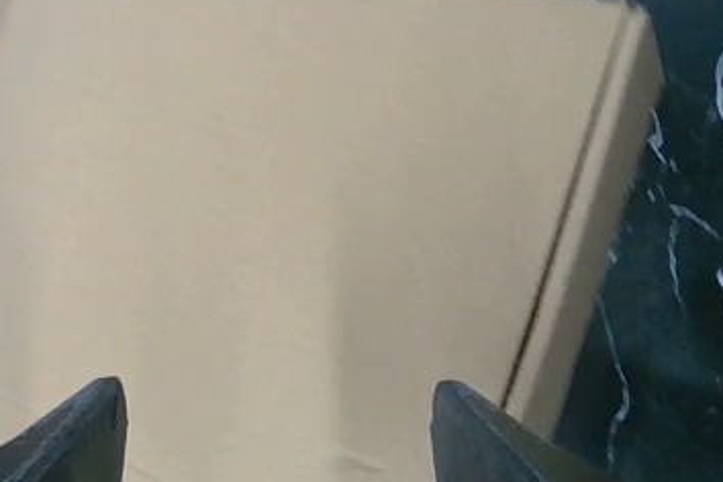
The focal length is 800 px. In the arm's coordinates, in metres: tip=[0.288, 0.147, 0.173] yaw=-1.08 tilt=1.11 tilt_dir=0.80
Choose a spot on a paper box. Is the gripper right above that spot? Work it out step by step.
Paper box: at (284, 199)
Spot straight below the gripper: (513, 405)
Gap right in the image ≈ -0.051 m
Gap up in the image ≈ 0.067 m
Image right, in the arm's axes = (cos(yaw), sin(yaw)) = (cos(-1.08), sin(-1.08)) = (0.471, -0.882)
Image up, in the arm's axes = (-sin(yaw), cos(yaw)) = (0.882, 0.471)
Move = gap right × image right + gap up × image up = -0.051 × (0.471, -0.882) + 0.067 × (0.882, 0.471) = (0.035, 0.077) m
New position = tip + move = (0.288, 0.147) + (0.035, 0.077) = (0.323, 0.224) m
Length of the move = √(0.035² + 0.077²) = 0.085 m
Lined up (within 0.02 m)? 0.085 ≥ 0.02, so no
